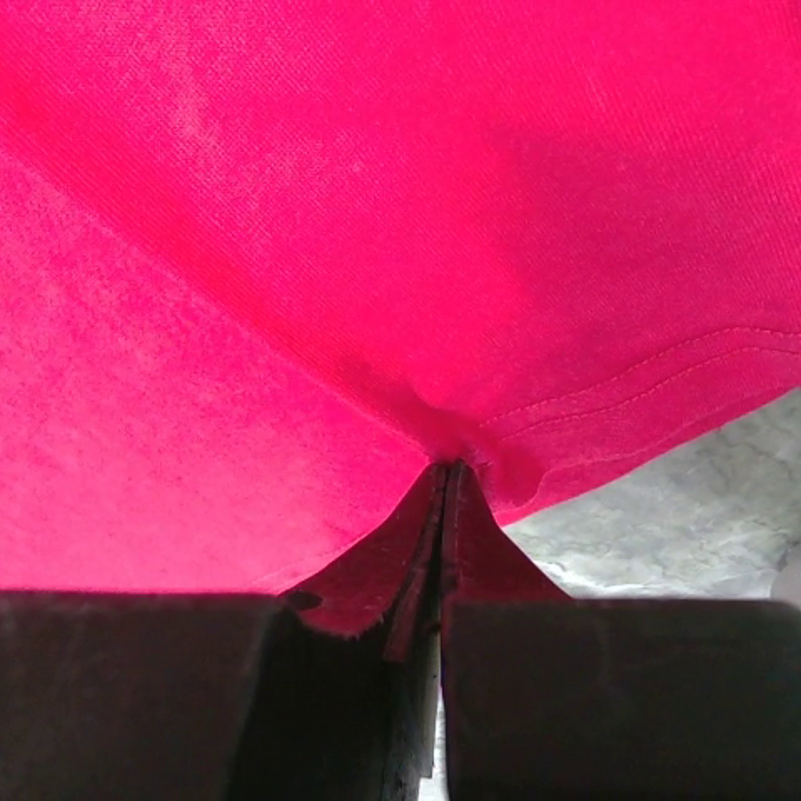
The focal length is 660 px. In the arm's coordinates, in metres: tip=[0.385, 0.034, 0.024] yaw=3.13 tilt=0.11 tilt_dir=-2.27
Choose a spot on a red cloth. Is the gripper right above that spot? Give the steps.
Red cloth: at (267, 257)
Spot straight below the gripper: (447, 456)
Error right in the image ≈ -0.030 m
Error up in the image ≈ 0.056 m
Image right, in the arm's axes = (cos(yaw), sin(yaw)) = (cos(3.13), sin(3.13)) = (-1.000, 0.012)
Image up, in the arm's axes = (-sin(yaw), cos(yaw)) = (-0.012, -1.000)
Move = error right * image right + error up * image up = -0.030 * (-1.000, 0.012) + 0.056 * (-0.012, -1.000) = (0.029, -0.056) m
New position = tip + move = (0.385, 0.034) + (0.029, -0.056) = (0.414, -0.022) m
Length of the move = sqrt(0.029^2 + (-0.056)^2) = 0.063 m
Lined up (within 0.02 m)? 0.063 >= 0.02, so no
